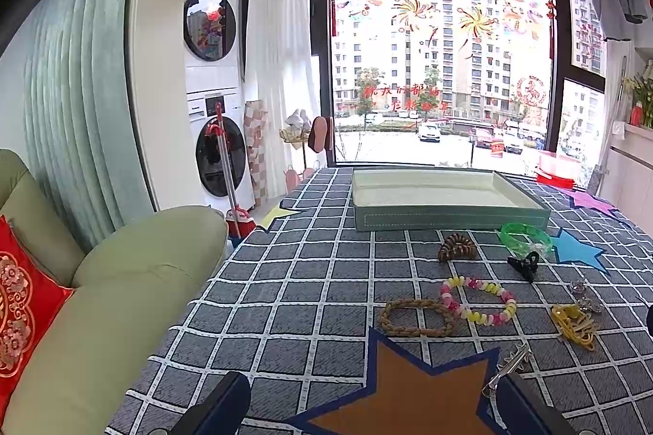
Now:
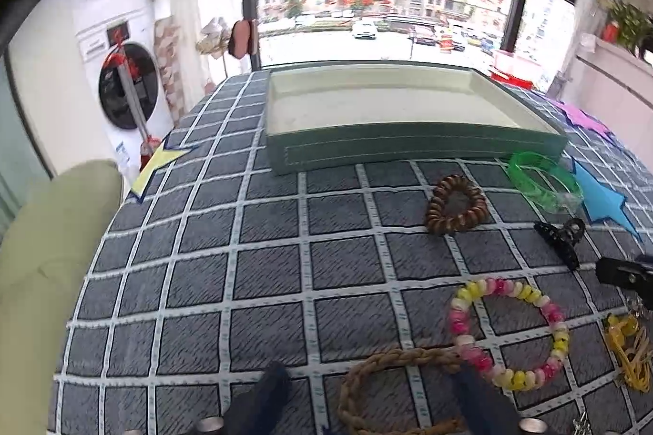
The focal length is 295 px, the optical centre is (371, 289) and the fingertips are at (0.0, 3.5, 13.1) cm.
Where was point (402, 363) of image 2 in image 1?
[414, 306]
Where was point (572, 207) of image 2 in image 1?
[541, 252]
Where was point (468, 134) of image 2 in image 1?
[476, 212]
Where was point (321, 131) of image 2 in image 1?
[387, 207]
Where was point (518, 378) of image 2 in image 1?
[475, 314]
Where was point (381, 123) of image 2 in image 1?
[423, 205]
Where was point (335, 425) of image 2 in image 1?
[376, 326]
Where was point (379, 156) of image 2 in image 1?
[419, 225]
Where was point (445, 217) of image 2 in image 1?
[446, 251]
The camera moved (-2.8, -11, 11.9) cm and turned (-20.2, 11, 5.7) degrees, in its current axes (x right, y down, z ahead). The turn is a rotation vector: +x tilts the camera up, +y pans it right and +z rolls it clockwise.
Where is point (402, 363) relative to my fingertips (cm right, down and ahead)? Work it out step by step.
Same point in image 1: (414, 306)
Lens distortion: small
Corrected for the turn = (414, 306) rotated by (20.2, -11, -5.7) degrees = (353, 198)
Parallax in y = 198 - 363 = -165 px
Pixels from centre = 198 - 289 = -91 px
Depth = (focal length * move down - pixels from centre * move ahead) / parallax = (295 * (-11) - (-91) * 11.9) / (-165) = (-3245 - (-1082.9)) / (-165) = -2162.1 / (-165) = 13.1 cm
Right of the camera = (x - centre x) * depth / focal length = (402 - 371) * 13.1 / 295 = 1.4 cm
Down from the camera = (y - centre y) * depth / focal length = (363 - 289) * 13.1 / 295 = 3.3 cm
Offset = (right, down, depth) - fingertips = (1.4, 3.3, 13.1) - (0.0, 3.5, 13.1) = (1.4, -0.2, 0.0) cm
Is that point where the fingertips would close? yes
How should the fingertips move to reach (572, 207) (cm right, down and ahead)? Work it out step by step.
Same point in image 1: (541, 252)
Lens distortion: too large to triangulate
Depth ≈ 20.2 cm
Right of the camera ≈ 17.1 cm
Down from the camera ≈ -7.0 cm
Offset = (right, down, depth) - fingertips = (17.1, -7.0, 20.2) - (0.0, 3.5, 13.1) = (17.1, -10.5, 7.1) cm
Is that point where the fingertips would close? no
